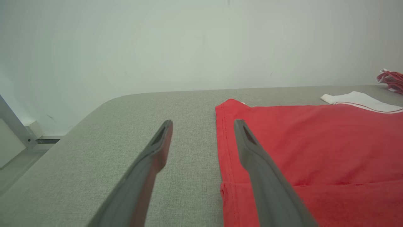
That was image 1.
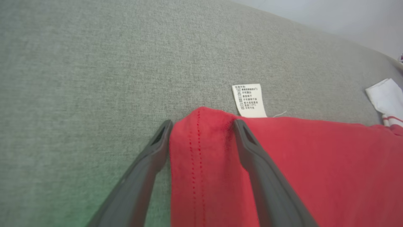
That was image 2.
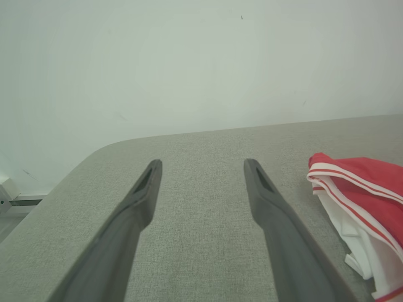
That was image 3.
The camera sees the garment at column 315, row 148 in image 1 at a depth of 9.5 inches.
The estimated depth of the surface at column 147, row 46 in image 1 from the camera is 22.8 inches.
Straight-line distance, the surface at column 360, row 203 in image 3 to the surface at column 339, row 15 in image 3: 22.5 inches.
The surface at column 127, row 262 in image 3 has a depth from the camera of 2.7 inches.
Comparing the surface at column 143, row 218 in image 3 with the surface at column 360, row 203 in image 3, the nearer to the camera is the surface at column 143, row 218 in image 3.
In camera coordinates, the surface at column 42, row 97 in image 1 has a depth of 26.9 inches.
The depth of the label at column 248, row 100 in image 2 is 5.1 inches.
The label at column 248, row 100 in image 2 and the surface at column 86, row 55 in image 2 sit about 5.0 inches from each other.
